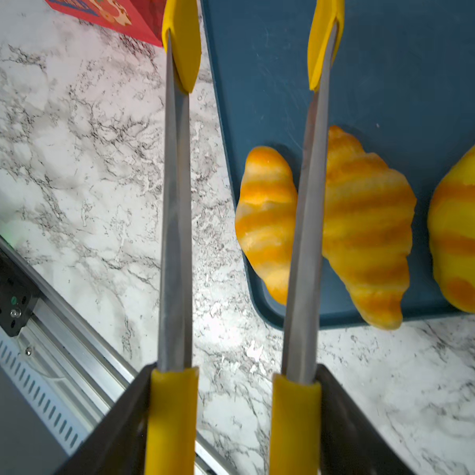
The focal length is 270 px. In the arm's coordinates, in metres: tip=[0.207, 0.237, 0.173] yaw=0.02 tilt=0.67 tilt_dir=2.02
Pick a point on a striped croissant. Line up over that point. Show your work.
Striped croissant: at (369, 203)
Where the gripper would land: (290, 314)
Error right in the picture ≈ 0.063 m
Error up in the picture ≈ 0.081 m
Picture right, in the arm's axes = (cos(yaw), sin(yaw)) = (cos(0.02), sin(0.02)) = (1.000, 0.020)
Picture up, in the arm's axes = (-sin(yaw), cos(yaw)) = (-0.020, 1.000)
Move = error right * picture right + error up * picture up = 0.063 * (1.000, 0.020) + 0.081 * (-0.020, 1.000) = (0.061, 0.082) m
Target = tip + move = (0.207, 0.237) + (0.061, 0.082) = (0.268, 0.319) m
Length of the move = sqrt(0.061^2 + 0.082^2) = 0.102 m
Lined up before moving (within 0.02 m)? 0.102 >= 0.02, so no
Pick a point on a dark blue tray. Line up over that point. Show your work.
Dark blue tray: at (441, 68)
Where the gripper would land: (290, 314)
Error right in the picture ≈ 0.129 m
Error up in the picture ≈ 0.193 m
Picture right, in the arm's axes = (cos(yaw), sin(yaw)) = (cos(0.02), sin(0.02)) = (1.000, 0.020)
Picture up, in the arm's axes = (-sin(yaw), cos(yaw)) = (-0.020, 1.000)
Move = error right * picture right + error up * picture up = 0.129 * (1.000, 0.020) + 0.193 * (-0.020, 1.000) = (0.125, 0.196) m
Target = tip + move = (0.207, 0.237) + (0.125, 0.196) = (0.332, 0.433) m
Length of the move = sqrt(0.125^2 + 0.196^2) = 0.232 m
Lined up before moving (within 0.02 m)? 0.232 >= 0.02, so no
